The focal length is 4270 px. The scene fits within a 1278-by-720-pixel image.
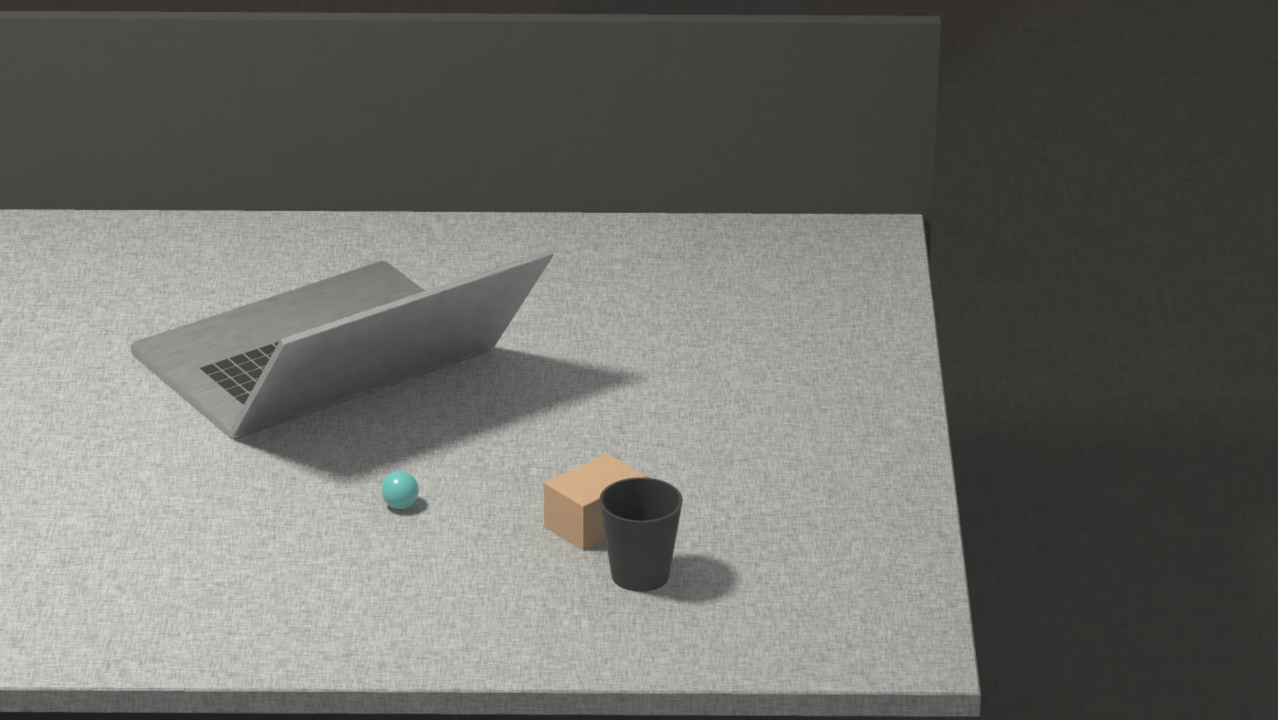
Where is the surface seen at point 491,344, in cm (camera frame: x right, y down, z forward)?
(-16.5, -1.8, 477.2)

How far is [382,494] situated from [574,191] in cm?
68.2

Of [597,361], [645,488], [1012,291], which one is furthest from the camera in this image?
[1012,291]

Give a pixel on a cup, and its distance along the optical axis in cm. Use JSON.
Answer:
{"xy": [640, 531], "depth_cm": 432.2}

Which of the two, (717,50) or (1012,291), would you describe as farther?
(1012,291)

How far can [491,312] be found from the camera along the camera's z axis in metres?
4.677

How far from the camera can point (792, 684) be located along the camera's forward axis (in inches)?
166.60

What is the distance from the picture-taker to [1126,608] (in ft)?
17.922

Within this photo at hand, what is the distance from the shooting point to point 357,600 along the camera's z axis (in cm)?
435.5

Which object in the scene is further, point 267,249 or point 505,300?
point 267,249

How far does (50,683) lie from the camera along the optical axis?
422.5cm

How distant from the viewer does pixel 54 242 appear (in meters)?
4.996

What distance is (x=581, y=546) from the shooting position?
4.436 meters

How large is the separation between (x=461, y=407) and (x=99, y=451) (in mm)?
398

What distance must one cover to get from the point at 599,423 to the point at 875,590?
43.3 centimetres

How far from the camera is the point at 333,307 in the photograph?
4845 millimetres

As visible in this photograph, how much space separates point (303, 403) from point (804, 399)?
55.0 centimetres

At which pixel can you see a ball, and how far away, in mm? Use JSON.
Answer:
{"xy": [400, 490], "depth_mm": 4479}

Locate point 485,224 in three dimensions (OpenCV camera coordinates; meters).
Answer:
(-0.181, -0.160, 5.040)
